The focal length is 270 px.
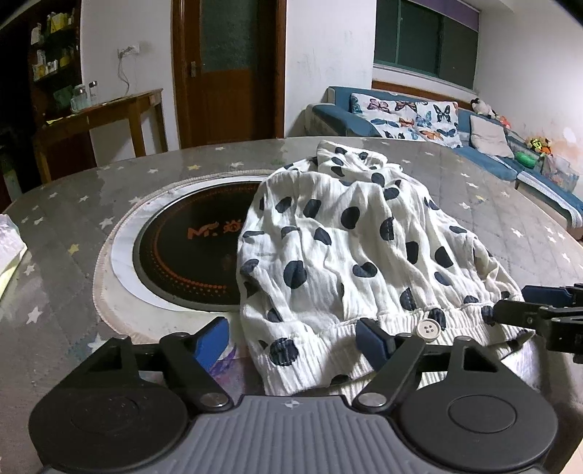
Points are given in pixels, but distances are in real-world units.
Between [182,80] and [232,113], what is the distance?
0.560m

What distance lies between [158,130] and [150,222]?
2.040 m

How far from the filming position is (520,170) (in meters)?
1.846

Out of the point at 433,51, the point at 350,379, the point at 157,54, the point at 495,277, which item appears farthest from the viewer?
the point at 433,51

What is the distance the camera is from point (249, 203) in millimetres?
321

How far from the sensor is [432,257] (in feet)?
0.752

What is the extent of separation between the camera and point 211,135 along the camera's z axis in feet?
6.984

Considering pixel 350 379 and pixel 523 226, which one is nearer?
pixel 350 379

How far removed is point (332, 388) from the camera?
136 millimetres

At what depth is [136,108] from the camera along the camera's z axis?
1.069 metres

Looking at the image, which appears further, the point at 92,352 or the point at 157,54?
the point at 157,54

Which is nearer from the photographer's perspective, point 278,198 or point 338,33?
point 278,198

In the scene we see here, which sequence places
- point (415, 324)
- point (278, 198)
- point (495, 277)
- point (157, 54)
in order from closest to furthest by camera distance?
1. point (415, 324)
2. point (495, 277)
3. point (278, 198)
4. point (157, 54)

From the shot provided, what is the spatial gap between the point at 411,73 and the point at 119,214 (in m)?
3.239

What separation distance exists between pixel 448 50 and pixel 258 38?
2.557 metres

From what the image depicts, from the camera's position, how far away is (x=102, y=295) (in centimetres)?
18.4

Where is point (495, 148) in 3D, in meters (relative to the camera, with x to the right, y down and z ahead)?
(2.140, -1.148, 2.146)

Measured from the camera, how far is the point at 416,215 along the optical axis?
0.224 metres

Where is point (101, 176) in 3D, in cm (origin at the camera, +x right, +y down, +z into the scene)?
(-36.9, -15.1, 40.3)

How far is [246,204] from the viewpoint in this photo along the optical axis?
317 mm

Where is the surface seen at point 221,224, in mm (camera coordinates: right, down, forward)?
(-80, -34, 286)

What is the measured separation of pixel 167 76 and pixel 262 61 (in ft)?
2.628

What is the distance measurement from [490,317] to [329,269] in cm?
13.5
